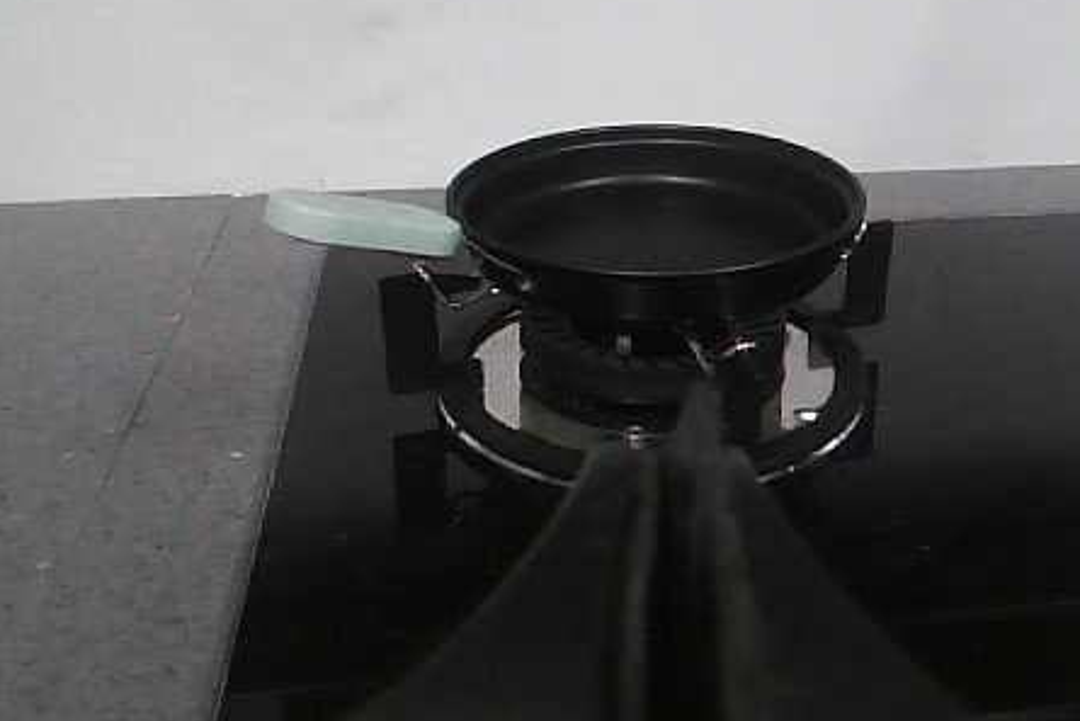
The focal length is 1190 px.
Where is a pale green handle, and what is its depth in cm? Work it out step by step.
Position in the image: (360, 219)
Endpoints: (265, 210), (459, 236)
Size in the image = sqrt((459 - 265)**2 + (236 - 210)**2) = 196 px
Actual size ~ 6.3 cm
Distance from the camera = focal length * actual size / size in the image = 1190 * 6.3 / 196 = 38.2 cm
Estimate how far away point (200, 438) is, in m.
0.464
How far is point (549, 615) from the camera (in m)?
0.086
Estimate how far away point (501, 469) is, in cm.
43.7
